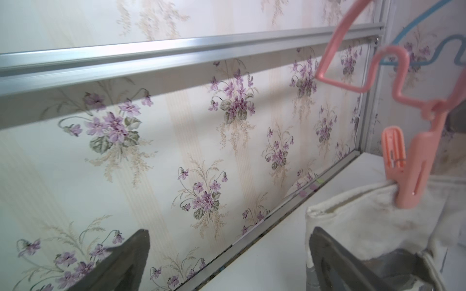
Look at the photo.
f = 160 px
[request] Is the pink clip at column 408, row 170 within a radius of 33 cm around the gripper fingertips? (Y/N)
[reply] Y
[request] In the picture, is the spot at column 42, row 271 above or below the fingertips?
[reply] below
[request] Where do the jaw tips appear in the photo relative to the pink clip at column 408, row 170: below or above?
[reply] below
